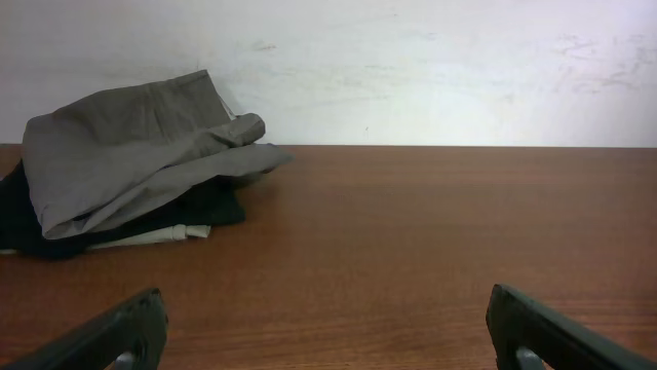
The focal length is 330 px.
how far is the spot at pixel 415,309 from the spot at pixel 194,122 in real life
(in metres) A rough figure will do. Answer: Just about 0.40 metres.
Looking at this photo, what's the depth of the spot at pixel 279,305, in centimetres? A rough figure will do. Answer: The camera is 31 centimetres from the spot at pixel 279,305.
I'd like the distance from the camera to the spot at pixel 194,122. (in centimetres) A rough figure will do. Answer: Estimated at 49 centimetres.
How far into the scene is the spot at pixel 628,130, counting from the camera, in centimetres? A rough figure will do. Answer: The depth is 68 centimetres.
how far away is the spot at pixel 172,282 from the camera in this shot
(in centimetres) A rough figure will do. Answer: Somewhere near 32 centimetres.
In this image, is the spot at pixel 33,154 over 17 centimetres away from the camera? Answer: Yep.
